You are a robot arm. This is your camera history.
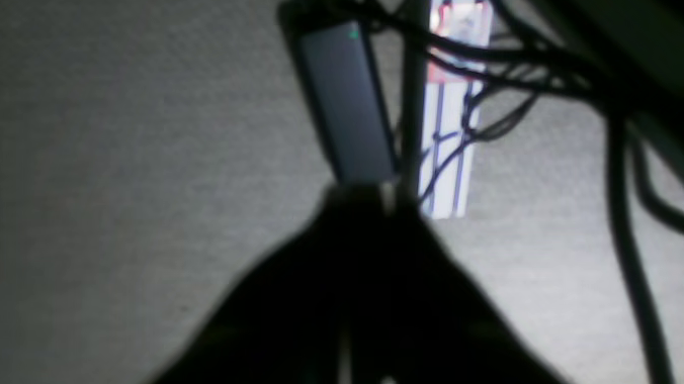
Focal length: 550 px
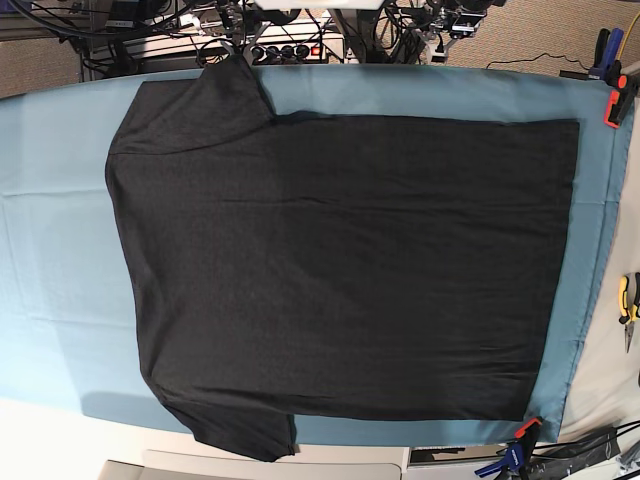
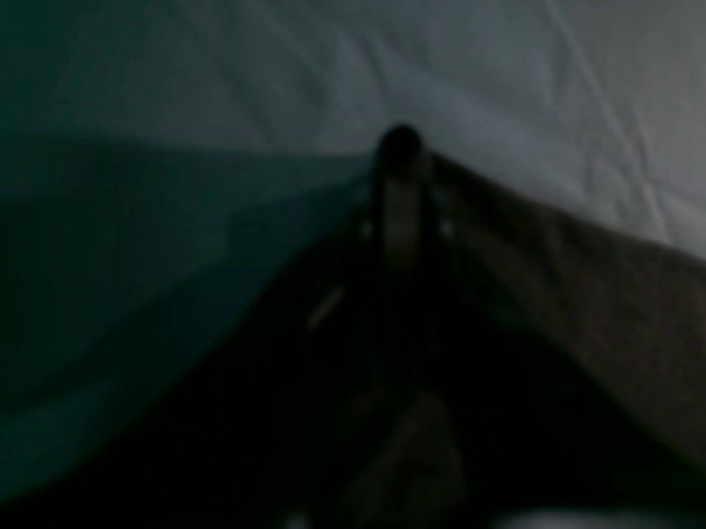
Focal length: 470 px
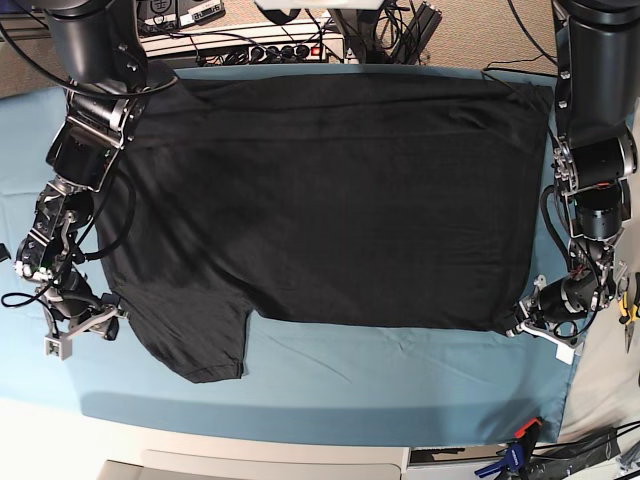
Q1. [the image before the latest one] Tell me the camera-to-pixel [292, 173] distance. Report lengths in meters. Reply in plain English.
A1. Looks like 0.134 meters.

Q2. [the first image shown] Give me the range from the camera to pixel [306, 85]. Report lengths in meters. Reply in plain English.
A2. Depth: 0.601 meters.

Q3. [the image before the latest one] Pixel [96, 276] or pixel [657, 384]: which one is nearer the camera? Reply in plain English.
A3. That would be pixel [96, 276].

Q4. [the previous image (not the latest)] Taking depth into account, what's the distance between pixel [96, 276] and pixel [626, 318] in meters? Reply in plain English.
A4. roughly 0.222 meters

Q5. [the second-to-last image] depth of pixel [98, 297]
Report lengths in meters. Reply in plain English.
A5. 0.113 meters.

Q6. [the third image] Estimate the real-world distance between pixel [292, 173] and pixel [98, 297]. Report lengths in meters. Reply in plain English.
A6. 0.056 meters

